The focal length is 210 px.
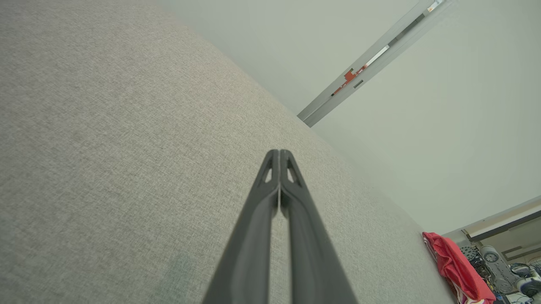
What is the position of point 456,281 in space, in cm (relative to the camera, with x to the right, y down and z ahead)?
(42.1, 31.6, 44.1)

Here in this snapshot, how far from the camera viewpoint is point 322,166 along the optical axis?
1.266ft

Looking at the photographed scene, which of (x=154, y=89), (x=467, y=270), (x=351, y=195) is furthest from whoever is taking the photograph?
(x=467, y=270)

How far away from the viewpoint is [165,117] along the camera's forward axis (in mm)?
218

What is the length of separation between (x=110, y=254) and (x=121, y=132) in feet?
0.329

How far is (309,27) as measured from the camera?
627 mm

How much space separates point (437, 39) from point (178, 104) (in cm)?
74.4

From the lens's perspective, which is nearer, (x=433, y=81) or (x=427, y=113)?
(x=433, y=81)

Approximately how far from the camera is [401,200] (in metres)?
0.958

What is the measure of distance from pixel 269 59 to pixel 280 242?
62.2 cm

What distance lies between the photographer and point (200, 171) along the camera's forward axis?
207 millimetres

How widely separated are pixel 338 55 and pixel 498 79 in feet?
1.683

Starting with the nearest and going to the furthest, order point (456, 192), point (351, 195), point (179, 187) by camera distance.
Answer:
point (179, 187), point (351, 195), point (456, 192)

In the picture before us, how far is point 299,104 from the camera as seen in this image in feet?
2.536

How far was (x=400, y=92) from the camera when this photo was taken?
69.1 cm

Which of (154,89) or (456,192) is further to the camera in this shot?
(456,192)

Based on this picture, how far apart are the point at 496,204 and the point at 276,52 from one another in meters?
1.189

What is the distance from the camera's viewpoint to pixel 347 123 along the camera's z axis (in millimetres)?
785

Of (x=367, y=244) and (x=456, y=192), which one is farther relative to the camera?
(x=456, y=192)

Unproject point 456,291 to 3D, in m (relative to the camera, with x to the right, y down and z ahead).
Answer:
(0.431, 0.349, 0.449)

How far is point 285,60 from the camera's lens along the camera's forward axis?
0.693m

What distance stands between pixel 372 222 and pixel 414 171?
0.631m

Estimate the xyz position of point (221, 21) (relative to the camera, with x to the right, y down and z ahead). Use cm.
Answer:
(-16.3, -39.6, 65.6)
